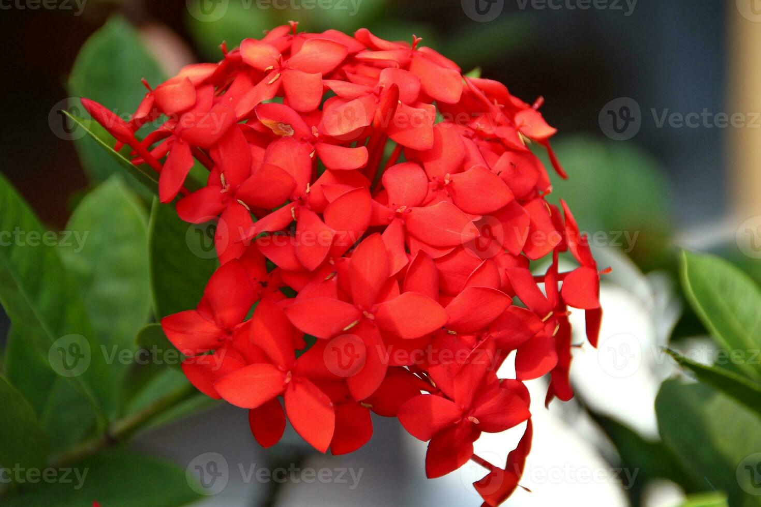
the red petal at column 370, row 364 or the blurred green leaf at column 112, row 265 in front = the red petal
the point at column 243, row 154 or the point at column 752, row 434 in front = the point at column 243, row 154
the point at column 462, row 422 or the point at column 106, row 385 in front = the point at column 462, row 422
